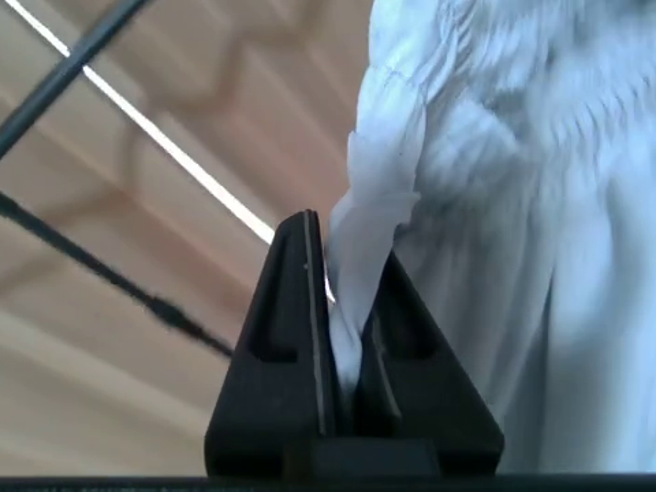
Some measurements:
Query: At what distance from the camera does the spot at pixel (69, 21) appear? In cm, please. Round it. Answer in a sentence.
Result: The distance between the lens and the spot at pixel (69, 21) is 58 cm.
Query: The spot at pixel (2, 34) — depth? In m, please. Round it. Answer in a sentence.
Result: The z-distance from the camera to the spot at pixel (2, 34) is 0.56 m.
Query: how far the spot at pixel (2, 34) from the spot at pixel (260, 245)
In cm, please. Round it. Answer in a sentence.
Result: The real-world distance between the spot at pixel (2, 34) and the spot at pixel (260, 245) is approximately 51 cm.
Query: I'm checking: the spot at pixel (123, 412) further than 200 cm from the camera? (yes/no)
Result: No
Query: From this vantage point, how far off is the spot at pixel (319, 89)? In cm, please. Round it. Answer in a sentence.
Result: The spot at pixel (319, 89) appears at a camera distance of 78 cm.
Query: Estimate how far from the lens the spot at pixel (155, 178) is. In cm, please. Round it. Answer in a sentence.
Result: The range from the camera to the spot at pixel (155, 178) is 73 cm.
